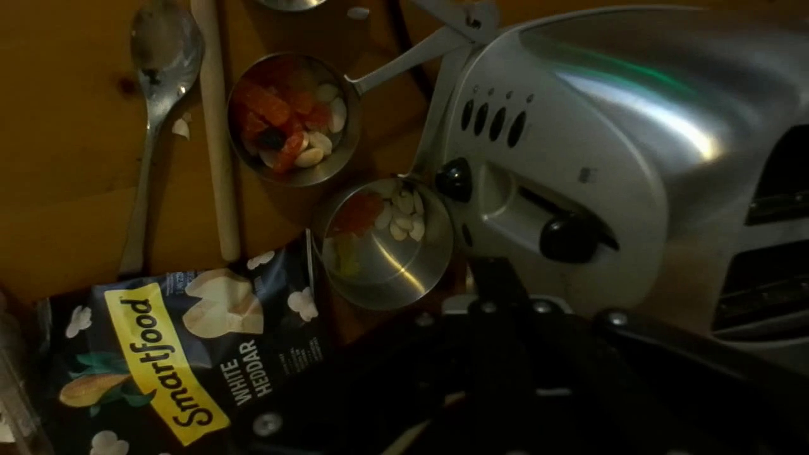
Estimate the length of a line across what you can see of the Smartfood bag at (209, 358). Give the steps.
Actual span ≈ 16.0 cm
Edge pixels: (34, 397), (327, 332)
Span in pixels = √((327 − 34)² + (397 − 332)²) = 300 px
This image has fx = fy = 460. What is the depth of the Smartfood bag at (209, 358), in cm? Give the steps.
Depth = focal length × actual span ÷ span in pixels = 460 × 16.0 ÷ 300 = 24.5 cm
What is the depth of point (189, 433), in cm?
25.8
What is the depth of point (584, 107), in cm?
18.8
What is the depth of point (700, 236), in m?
0.174
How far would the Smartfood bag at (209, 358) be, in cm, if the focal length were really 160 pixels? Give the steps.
Depth = focal length × actual span ÷ span in pixels = 160 × 16.0 ÷ 300 = 8.5 cm
